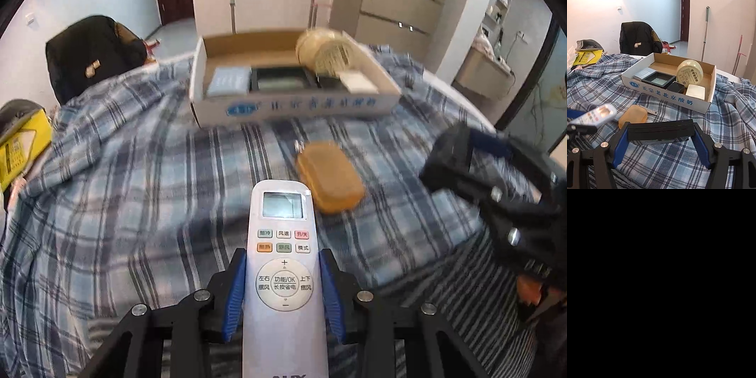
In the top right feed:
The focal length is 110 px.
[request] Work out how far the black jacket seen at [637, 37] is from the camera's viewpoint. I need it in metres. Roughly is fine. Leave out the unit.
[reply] 1.30
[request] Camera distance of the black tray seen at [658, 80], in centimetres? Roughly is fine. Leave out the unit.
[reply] 29
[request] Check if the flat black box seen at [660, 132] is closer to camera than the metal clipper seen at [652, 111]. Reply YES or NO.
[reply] YES
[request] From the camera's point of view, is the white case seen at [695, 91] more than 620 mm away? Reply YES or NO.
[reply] NO
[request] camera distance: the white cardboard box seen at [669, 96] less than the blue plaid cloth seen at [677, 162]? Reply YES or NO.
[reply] NO
